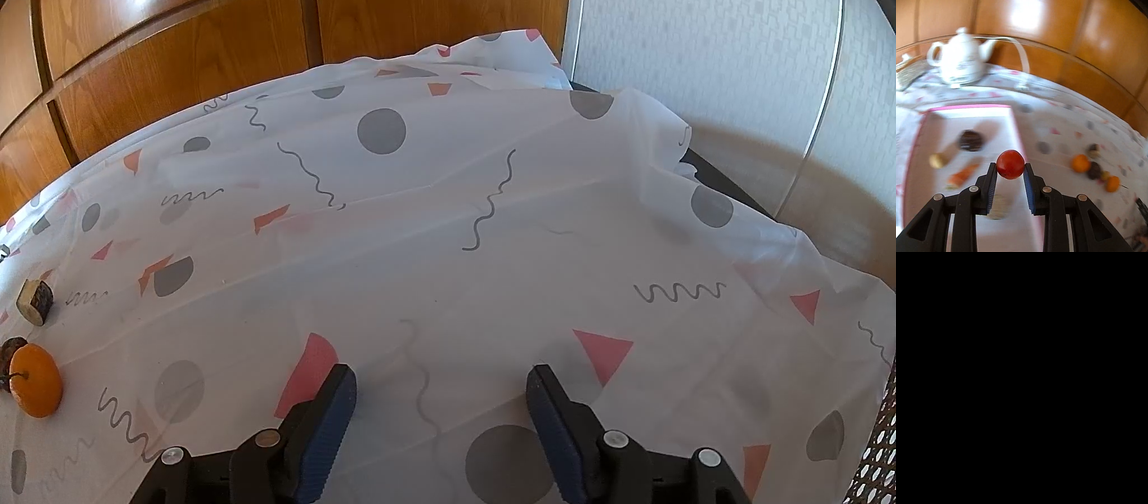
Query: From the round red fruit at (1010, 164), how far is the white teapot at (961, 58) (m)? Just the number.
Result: 0.321
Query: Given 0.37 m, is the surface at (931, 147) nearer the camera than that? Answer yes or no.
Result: yes
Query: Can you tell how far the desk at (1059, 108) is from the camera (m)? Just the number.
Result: 0.326
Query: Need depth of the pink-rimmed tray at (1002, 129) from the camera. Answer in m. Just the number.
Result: 0.239
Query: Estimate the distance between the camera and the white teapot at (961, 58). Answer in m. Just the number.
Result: 0.265
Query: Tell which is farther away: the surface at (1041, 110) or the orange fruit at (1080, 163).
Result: surface at (1041, 110)
